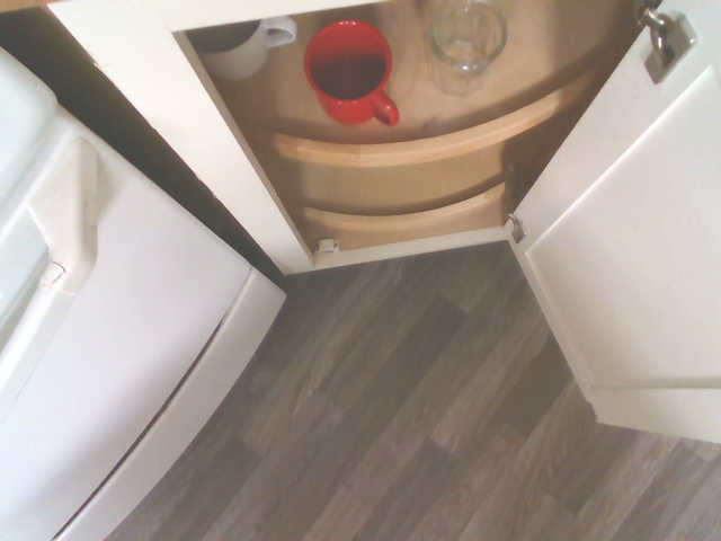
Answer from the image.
Q: Need the closer of point <582, 462> and point <666, 96> to the camera.
A: Point <666, 96>.
Q: Farther one, point <407, 452> or point <558, 65>?
A: Point <407, 452>.
Q: How much distance lies between point <582, 462> and point <697, 486>, point to point?
A: 0.187 m.
Q: what is distance of point <697, 486> to the camera
A: 1.125 m.
Q: From where this photo was taken, how far away is point <496, 273>?
A: 1.191 m.
Q: Kindly provide the distance between point <443, 347> and point <558, 65>.
A: 0.549 m.
Q: How far does point <666, 96> sit from point <407, 452>?
A: 0.790 m.
